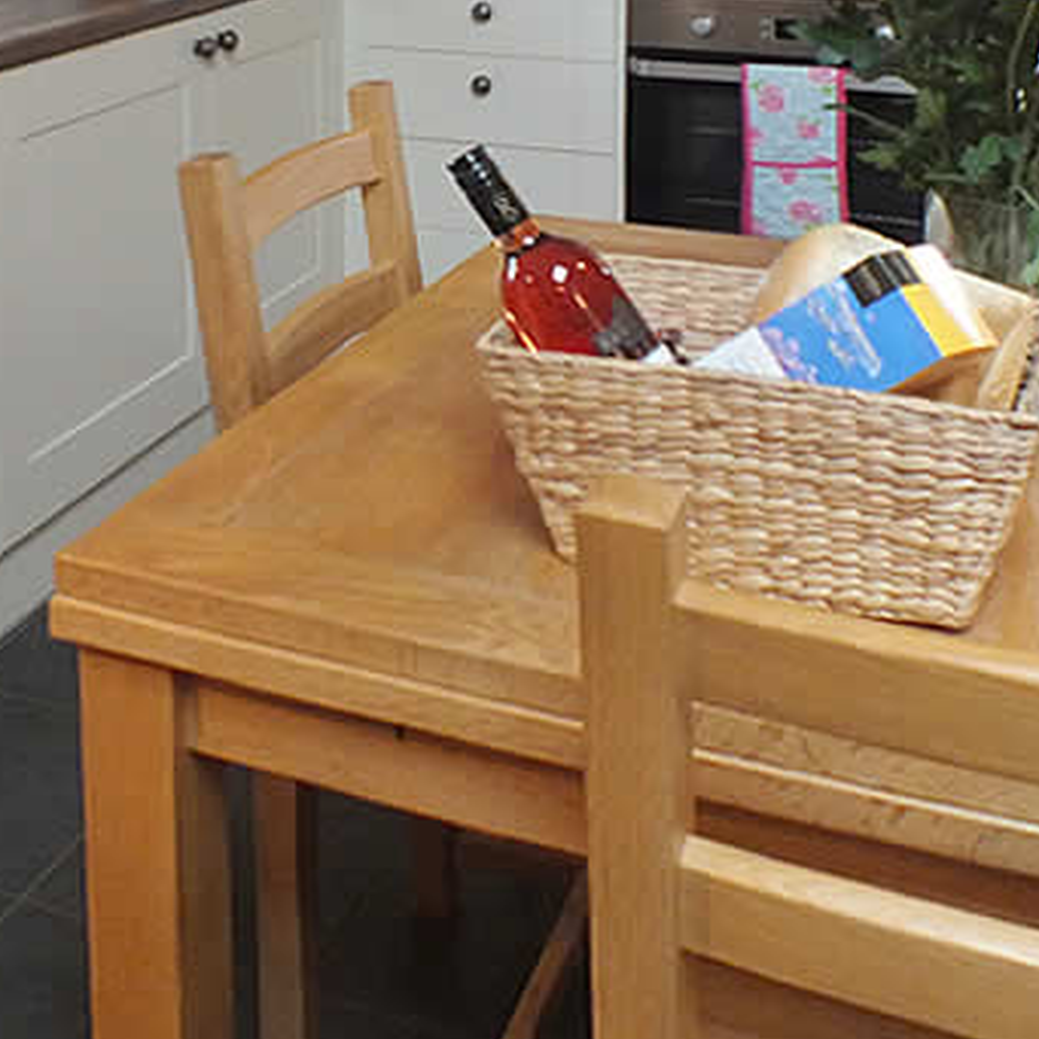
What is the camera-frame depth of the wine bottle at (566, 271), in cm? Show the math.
Opposite edges: (467, 147), (629, 361)
True span across the line of sight ≈ 17.5 cm
Span in the image = √((629 − 467)² + (361 − 147)²) = 268 px
Focal length ≈ 2060 px
Depth = focal length × true span ÷ span in the image = 2060 × 17.5 ÷ 268 = 134.5 cm
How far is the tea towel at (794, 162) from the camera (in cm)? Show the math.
Opposite edges: (789, 65), (789, 239)
True span across the line of sight ≈ 30.6 cm
Span in the image = 239 − 65 = 174 px
Depth = focal length × true span ÷ span in the image = 2060 × 30.6 ÷ 174 = 362.3 cm
